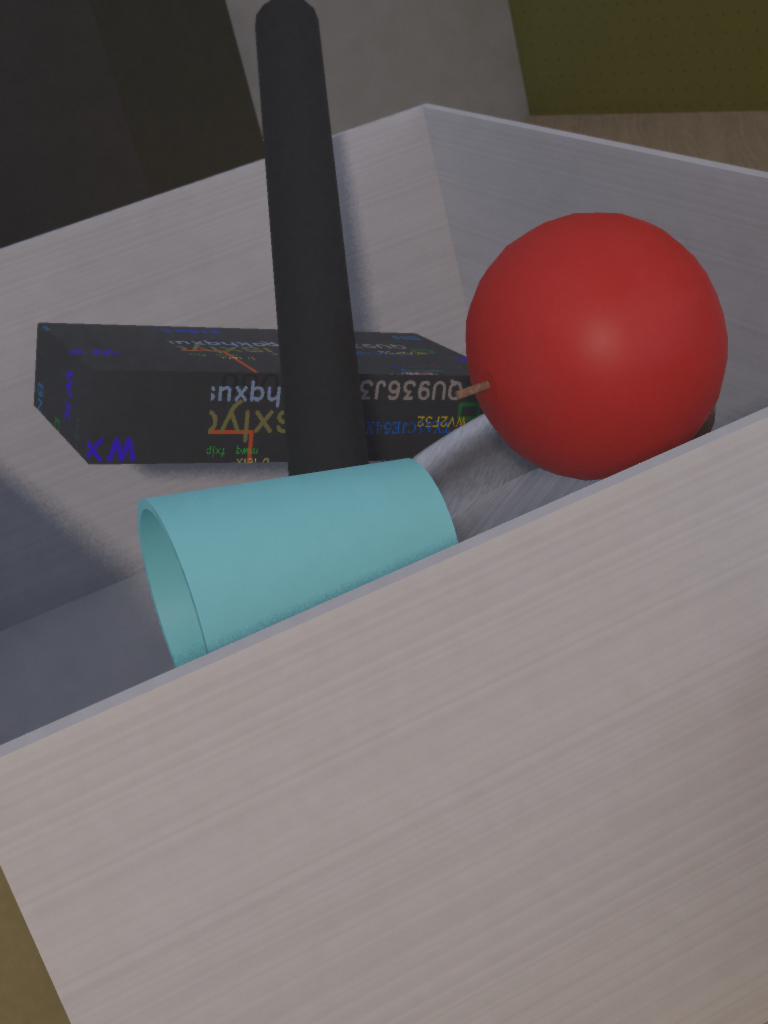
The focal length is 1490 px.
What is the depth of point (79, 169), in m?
1.774
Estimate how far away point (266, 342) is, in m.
0.618
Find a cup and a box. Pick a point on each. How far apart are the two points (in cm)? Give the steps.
Cup: pixel (281, 547), depth: about 39.8 cm
Box: pixel (229, 392), depth: about 55.6 cm
Offset in the image plane: about 6.2 cm
Depth offset = 55.6 - 39.8 = 15.8 cm
Distance = sqrt(offset in the image plane^2 + depth offset^2) = sqrt(6.2^2 + 15.8^2) = 17.0 cm
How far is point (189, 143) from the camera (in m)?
1.969
